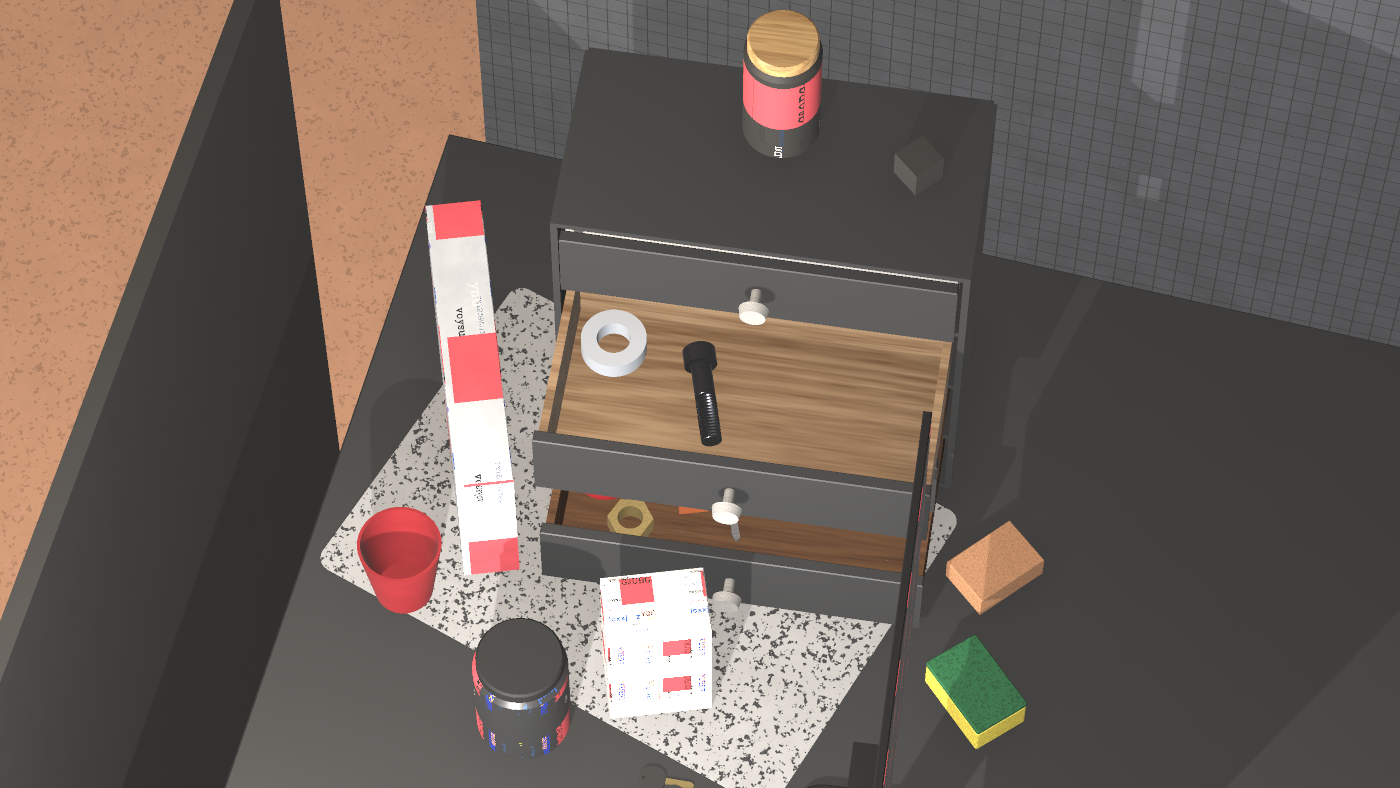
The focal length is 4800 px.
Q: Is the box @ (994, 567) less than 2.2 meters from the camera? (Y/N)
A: N
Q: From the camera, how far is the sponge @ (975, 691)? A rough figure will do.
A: roughly 4.5 meters
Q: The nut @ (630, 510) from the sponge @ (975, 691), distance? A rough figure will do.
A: roughly 0.4 meters
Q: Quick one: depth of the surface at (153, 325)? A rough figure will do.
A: roughly 4.5 meters
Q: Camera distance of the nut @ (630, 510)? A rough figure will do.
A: roughly 4.6 meters
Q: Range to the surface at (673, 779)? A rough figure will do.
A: roughly 4.5 meters
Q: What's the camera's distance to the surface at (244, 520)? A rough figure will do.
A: roughly 5.1 meters
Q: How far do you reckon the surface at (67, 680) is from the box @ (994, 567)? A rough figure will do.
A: roughly 0.9 meters
